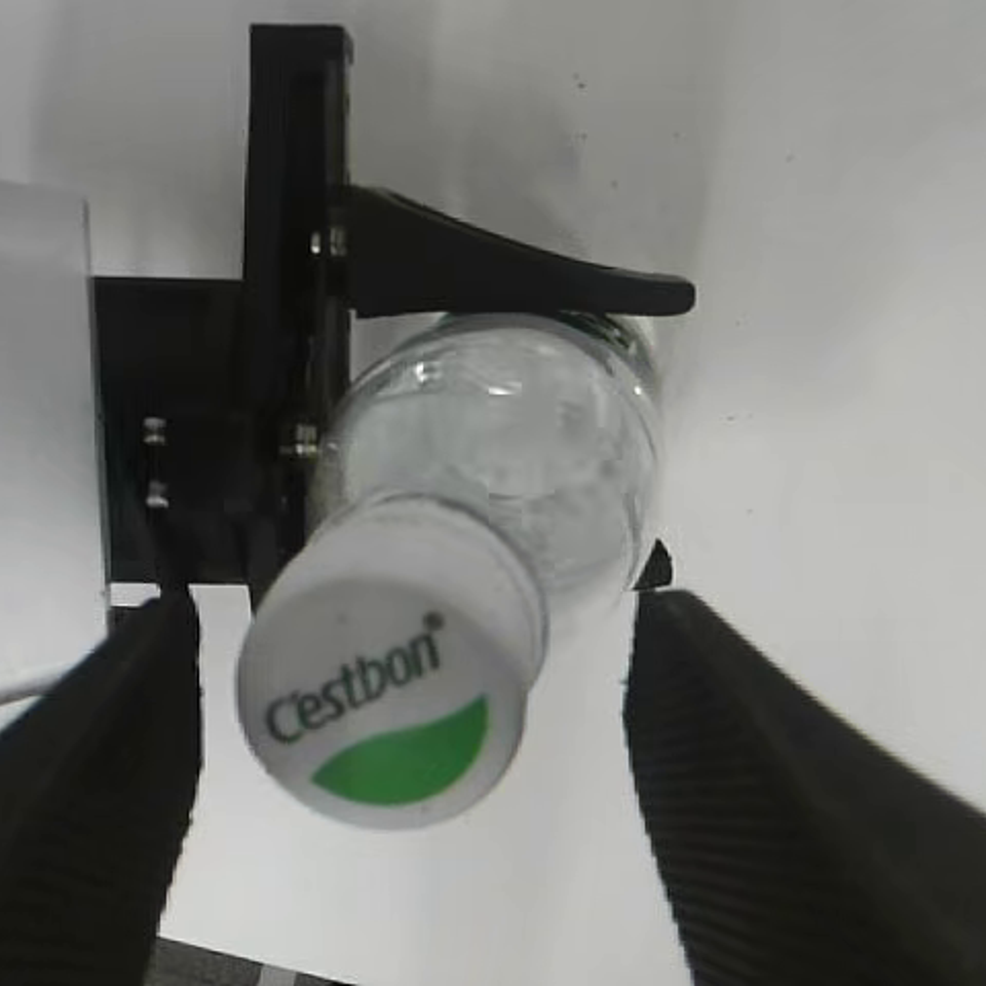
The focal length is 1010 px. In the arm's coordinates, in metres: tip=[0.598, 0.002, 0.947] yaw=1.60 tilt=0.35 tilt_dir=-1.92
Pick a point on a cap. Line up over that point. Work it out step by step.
Cap: at (393, 674)
Going straight down, the gripper lands at: (419, 669)
Error right in the picture ≈ 0.004 m
Error up in the picture ≈ 0.011 m
Picture right, in the arm's axes = (cos(yaw), sin(yaw)) = (cos(1.60), sin(1.60)) = (-0.029, 1.000)
Picture up, in the arm's axes = (-sin(yaw), cos(yaw)) = (-1.000, -0.029)
Move = error right * picture right + error up * picture up = 0.004 * (-0.029, 1.000) + 0.011 * (-1.000, -0.029) = (-0.011, 0.004) m
New position = tip + move = (0.598, 0.002) + (-0.011, 0.004) = (0.587, 0.006) m
Length of the move = sqrt((-0.011)^2 + 0.004^2) = 0.012 m
Lined up before the move (within 0.02 m)? 0.012 < 0.02, so yes
